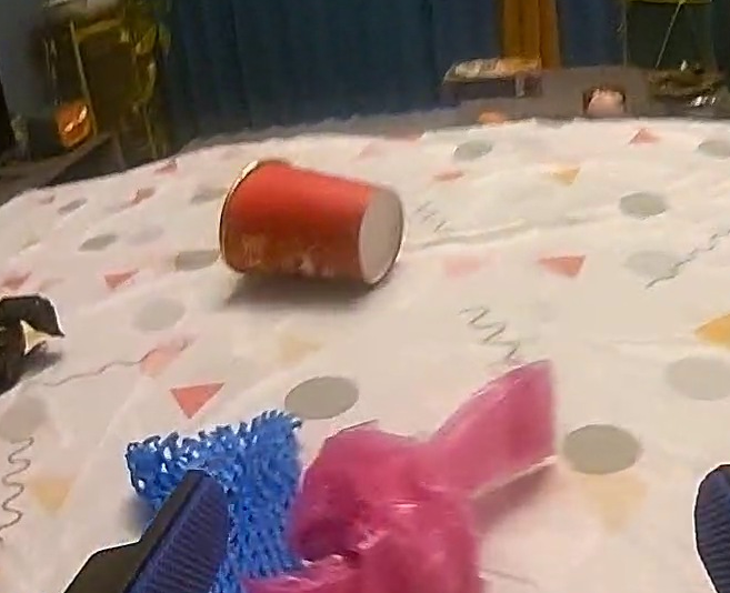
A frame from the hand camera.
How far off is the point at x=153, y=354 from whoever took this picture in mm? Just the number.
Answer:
339
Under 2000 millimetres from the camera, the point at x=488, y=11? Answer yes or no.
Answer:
No
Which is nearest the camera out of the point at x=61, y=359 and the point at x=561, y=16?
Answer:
point at x=61, y=359
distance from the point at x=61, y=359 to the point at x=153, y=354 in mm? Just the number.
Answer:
60
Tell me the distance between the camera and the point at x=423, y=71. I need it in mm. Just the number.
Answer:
3088
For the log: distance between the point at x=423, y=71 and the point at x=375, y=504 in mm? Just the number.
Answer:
3133
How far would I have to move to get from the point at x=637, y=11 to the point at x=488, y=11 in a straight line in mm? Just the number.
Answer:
1887
